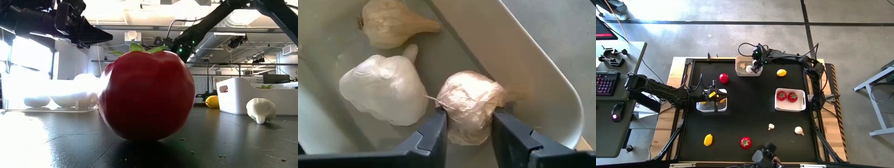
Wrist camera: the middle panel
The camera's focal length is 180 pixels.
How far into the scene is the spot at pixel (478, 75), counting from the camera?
About 11.9 centimeters.
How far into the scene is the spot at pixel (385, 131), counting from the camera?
About 16.1 centimeters.
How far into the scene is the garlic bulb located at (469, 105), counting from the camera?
About 9.9 centimeters.
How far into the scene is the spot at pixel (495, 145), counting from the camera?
About 9.1 centimeters.
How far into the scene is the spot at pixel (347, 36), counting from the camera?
About 17.2 centimeters.
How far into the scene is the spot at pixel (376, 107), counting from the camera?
About 12.9 centimeters.
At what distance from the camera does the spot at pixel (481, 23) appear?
About 13.1 centimeters.
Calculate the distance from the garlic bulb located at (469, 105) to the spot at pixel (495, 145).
About 2.4 centimeters.
